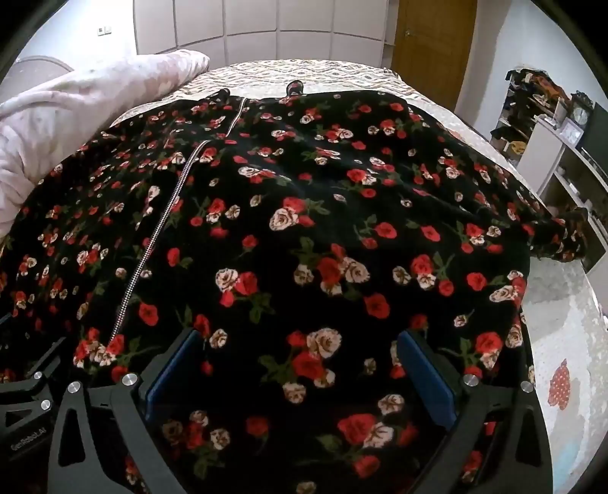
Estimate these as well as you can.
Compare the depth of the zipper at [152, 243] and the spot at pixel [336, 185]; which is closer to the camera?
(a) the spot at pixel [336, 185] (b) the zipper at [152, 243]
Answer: b
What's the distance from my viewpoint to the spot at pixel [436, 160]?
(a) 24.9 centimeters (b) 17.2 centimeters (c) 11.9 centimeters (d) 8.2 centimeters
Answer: b
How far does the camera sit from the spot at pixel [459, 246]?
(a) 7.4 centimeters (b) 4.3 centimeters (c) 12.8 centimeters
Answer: c
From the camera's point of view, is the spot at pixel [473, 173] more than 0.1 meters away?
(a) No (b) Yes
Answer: b
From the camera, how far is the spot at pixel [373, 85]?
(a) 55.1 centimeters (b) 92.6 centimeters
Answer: a
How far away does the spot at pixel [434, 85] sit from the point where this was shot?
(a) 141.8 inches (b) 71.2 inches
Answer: b
